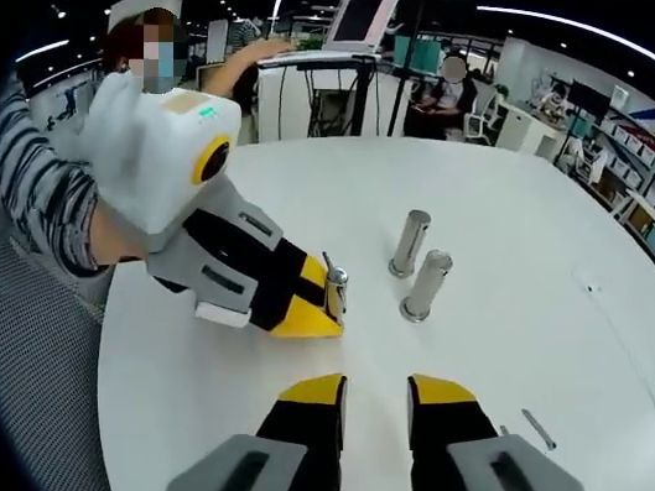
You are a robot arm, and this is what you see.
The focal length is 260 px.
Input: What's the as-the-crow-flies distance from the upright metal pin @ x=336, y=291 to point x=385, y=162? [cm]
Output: Around 33.5 cm, point to point.
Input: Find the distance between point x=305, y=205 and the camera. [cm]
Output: Estimated at 31.2 cm.
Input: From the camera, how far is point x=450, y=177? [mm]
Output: 410 mm from the camera.
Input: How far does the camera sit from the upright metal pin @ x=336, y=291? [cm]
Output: Roughly 14.8 cm.
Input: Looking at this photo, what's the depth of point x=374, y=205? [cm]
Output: Maybe 32.1 cm.
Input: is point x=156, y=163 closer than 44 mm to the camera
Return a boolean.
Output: False
